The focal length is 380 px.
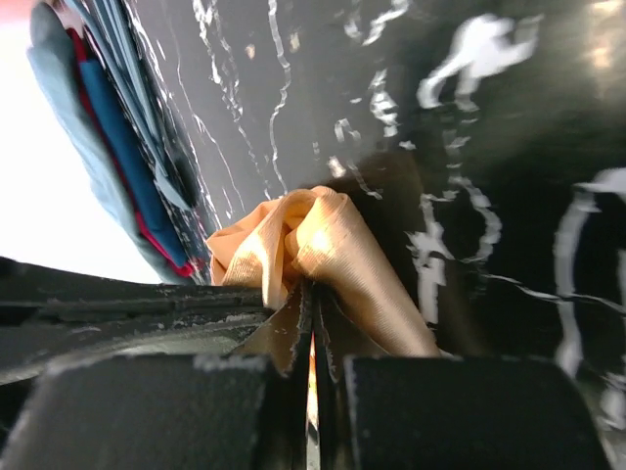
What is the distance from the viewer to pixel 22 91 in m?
0.555

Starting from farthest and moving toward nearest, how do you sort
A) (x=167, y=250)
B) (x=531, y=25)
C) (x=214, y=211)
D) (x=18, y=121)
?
(x=18, y=121) → (x=167, y=250) → (x=214, y=211) → (x=531, y=25)

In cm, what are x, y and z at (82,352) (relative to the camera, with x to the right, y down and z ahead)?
(-6.0, 2.9, 9.7)

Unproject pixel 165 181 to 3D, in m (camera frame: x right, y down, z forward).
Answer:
(-0.116, -0.044, 0.293)

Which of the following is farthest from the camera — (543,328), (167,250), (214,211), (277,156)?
(167,250)

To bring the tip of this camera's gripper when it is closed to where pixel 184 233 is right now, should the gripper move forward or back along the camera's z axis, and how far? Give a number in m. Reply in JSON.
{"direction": "forward", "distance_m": 0.280}

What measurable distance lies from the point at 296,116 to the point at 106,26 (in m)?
0.215

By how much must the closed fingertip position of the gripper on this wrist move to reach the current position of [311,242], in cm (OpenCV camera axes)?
(0.0, -1.8, -4.2)

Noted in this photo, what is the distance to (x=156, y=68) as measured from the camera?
0.220 m

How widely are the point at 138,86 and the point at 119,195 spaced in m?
0.200

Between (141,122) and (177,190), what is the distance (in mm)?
55

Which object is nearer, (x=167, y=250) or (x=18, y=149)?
(x=167, y=250)

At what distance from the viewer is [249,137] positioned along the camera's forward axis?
154 millimetres

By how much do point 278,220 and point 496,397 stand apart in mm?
93

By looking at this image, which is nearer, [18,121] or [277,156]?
[277,156]

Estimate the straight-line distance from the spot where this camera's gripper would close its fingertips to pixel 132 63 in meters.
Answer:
0.196

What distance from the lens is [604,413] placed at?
2.91 inches

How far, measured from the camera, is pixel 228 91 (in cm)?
15.1

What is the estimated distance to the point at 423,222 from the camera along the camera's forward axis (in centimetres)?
9.2

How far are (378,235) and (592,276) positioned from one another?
0.182 ft

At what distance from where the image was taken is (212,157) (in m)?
0.209

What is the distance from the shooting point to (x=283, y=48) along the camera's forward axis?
0.350ft

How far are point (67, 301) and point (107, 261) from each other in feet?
2.306

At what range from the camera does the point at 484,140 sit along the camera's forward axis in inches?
2.69

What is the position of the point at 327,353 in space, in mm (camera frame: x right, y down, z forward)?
(2, 24, 79)

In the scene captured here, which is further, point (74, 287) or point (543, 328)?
point (74, 287)

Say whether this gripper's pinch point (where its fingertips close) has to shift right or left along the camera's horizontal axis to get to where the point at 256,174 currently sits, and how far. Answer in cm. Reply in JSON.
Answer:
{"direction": "left", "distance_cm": 2.4}
